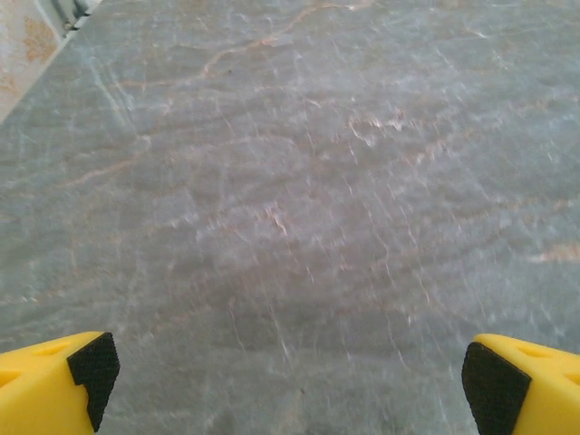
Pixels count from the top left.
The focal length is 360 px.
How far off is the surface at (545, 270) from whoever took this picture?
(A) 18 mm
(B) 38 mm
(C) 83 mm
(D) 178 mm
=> (D) 178 mm
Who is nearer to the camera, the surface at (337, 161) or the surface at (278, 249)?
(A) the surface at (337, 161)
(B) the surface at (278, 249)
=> (B) the surface at (278, 249)
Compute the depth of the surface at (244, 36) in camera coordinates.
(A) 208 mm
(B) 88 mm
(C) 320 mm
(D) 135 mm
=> (C) 320 mm
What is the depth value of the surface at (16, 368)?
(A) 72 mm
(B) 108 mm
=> (A) 72 mm
